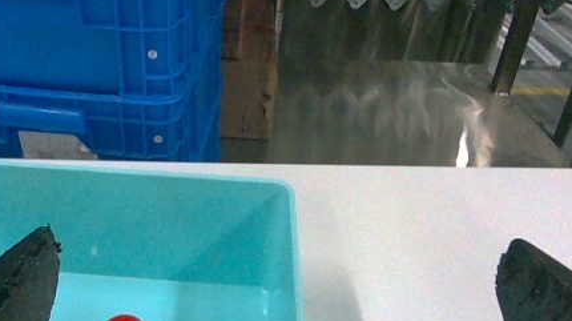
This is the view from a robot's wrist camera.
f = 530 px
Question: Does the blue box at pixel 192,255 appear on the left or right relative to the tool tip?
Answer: Left, as far as I can tell.

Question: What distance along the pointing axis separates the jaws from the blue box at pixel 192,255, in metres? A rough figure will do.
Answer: 0.23 metres from the fingertips.

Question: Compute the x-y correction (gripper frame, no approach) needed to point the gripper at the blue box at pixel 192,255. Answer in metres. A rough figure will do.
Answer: The gripper should go 0.04 metres left and 0.22 metres down.

